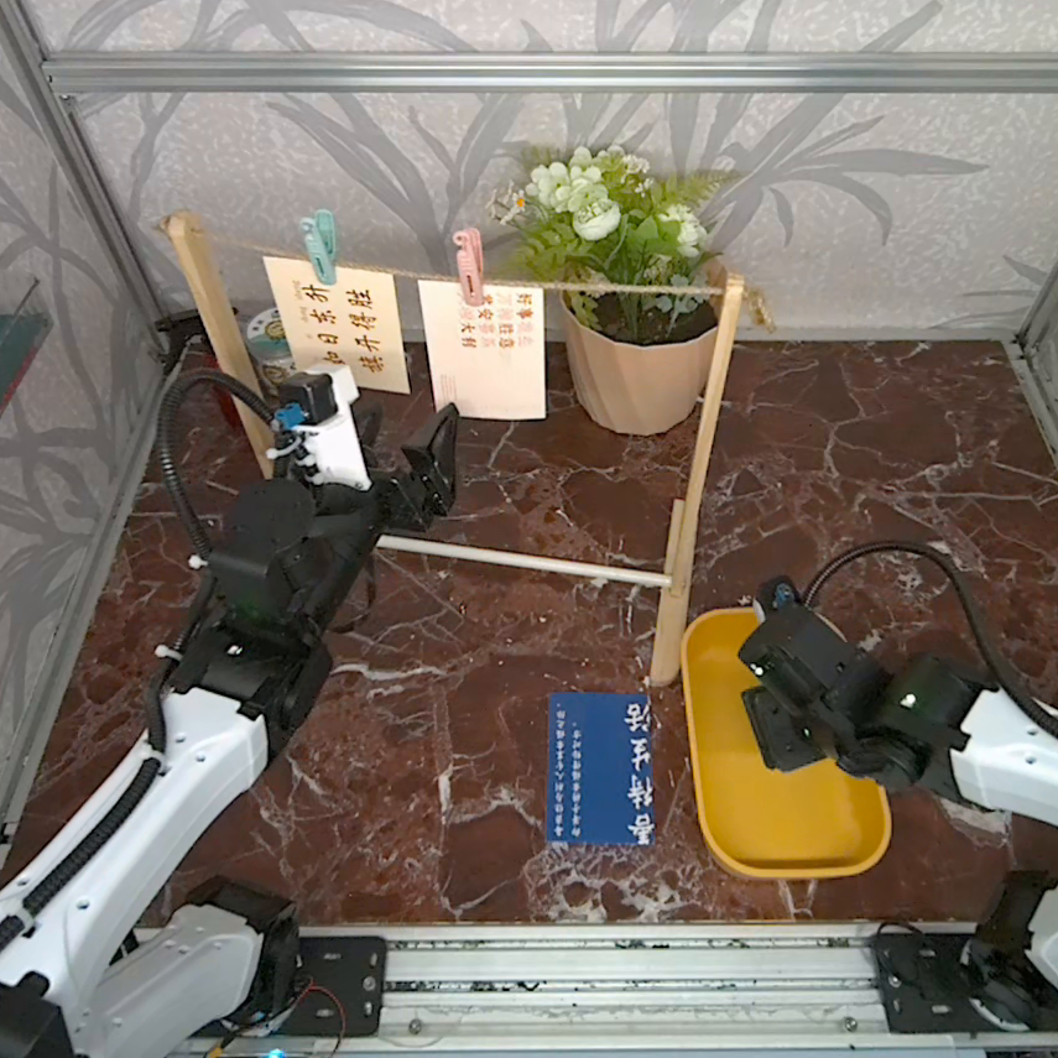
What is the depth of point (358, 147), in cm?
105.2
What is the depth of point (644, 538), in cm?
102.7
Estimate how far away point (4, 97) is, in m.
0.928
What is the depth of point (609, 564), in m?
1.008
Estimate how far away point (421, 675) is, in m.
0.929
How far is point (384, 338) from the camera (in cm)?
73.5
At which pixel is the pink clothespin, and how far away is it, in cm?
(472, 256), 63.6 cm
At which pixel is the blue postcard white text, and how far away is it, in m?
(600, 746), 0.879 m
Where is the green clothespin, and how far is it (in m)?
(322, 239), 0.649 m
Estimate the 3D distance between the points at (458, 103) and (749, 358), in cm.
48.8
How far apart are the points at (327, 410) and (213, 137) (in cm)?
55.7
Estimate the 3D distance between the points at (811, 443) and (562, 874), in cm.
57.1
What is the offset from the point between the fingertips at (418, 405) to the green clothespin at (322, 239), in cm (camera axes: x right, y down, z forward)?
-5.4, -11.7, -9.9
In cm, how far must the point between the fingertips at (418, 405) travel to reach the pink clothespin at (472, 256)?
16.1
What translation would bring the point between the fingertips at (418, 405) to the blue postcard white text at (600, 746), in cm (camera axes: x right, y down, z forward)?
15.5, 32.8, 13.1
